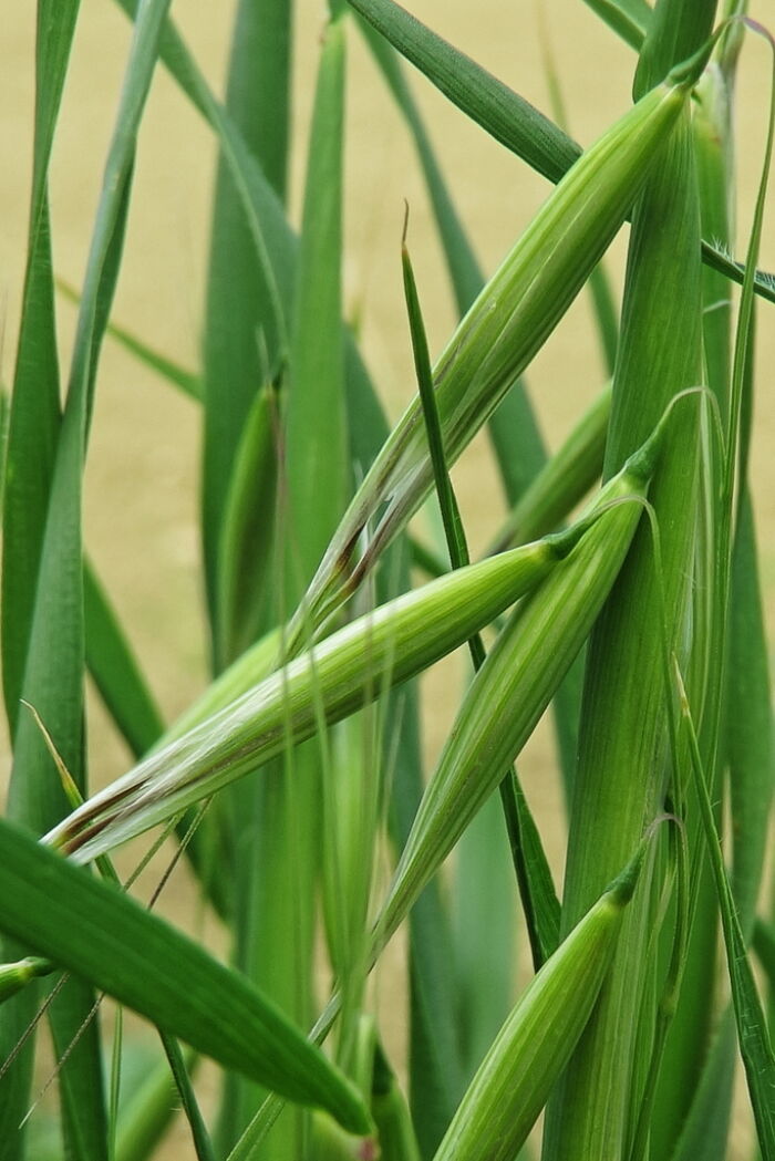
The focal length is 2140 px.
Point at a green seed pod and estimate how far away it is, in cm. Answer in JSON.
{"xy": [500, 330], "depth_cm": 7.8}
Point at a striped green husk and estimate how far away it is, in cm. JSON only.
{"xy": [308, 688], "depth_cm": 7.5}
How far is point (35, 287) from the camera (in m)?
0.095
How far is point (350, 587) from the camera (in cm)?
7.8
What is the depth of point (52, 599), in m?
0.092
